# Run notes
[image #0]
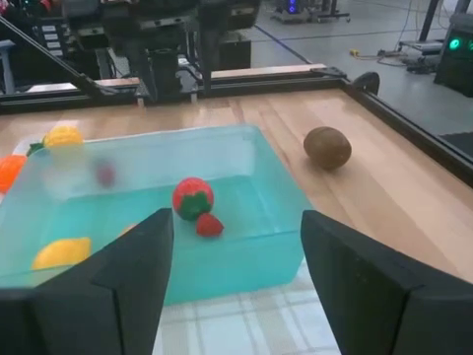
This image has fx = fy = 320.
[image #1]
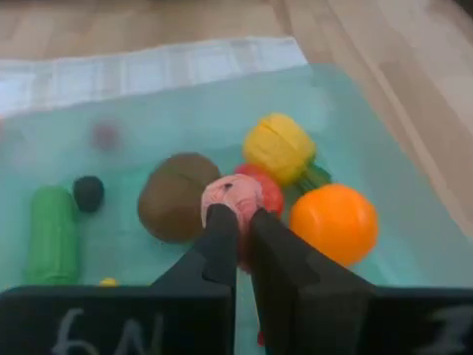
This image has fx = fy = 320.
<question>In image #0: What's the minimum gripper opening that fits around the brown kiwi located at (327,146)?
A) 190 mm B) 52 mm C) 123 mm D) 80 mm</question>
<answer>B</answer>
